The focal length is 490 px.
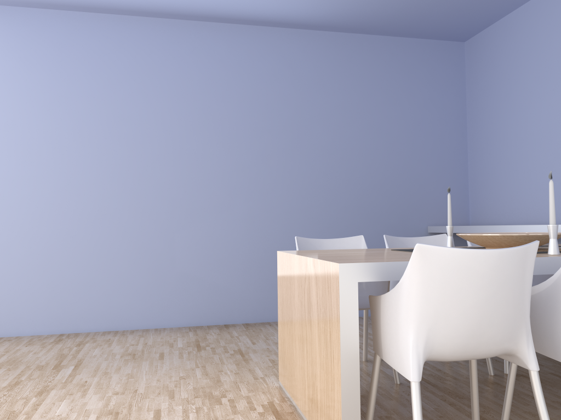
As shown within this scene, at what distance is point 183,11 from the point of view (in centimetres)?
413

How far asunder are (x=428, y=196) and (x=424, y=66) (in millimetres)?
1285

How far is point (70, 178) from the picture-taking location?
4.04 meters

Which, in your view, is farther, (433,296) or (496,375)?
(496,375)

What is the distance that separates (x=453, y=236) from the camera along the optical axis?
480 centimetres

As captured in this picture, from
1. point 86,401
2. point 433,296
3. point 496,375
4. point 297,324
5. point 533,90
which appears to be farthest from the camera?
point 533,90

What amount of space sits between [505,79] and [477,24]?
60 cm

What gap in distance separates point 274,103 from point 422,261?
321 cm

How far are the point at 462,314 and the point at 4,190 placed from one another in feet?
12.2

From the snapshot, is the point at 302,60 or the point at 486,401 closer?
the point at 486,401

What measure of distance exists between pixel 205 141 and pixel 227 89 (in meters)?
0.52

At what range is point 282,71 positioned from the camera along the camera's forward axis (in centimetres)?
448

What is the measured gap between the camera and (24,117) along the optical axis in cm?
398

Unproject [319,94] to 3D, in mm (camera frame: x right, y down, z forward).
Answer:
(367, -1084, 4546)

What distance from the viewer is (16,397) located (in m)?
2.47

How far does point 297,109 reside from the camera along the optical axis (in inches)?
177

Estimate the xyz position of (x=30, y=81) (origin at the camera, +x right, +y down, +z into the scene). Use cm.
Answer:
(-205, -106, 400)

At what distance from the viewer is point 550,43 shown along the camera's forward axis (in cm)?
380

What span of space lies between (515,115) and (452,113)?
29.1 inches

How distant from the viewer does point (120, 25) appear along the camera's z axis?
4.18m

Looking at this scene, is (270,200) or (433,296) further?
(270,200)

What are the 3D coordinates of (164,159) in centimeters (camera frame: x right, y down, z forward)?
(-100, -43, 421)

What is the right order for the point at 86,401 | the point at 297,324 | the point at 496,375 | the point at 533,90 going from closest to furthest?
the point at 297,324, the point at 86,401, the point at 496,375, the point at 533,90
